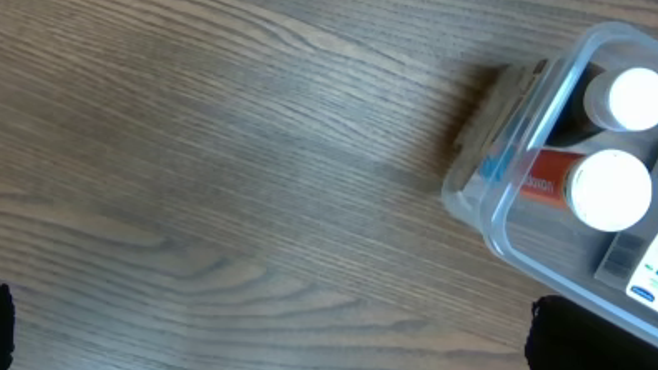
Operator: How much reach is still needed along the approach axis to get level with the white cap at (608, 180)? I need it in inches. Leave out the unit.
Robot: 4.7
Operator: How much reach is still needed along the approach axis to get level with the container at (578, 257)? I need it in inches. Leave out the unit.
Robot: 8.7
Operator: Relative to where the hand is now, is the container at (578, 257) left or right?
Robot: right
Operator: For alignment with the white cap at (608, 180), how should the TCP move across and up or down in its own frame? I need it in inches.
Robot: 5.6 to the right, 1.8 down
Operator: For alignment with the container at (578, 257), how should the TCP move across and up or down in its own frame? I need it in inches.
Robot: 8.4 to the right, 6.8 down
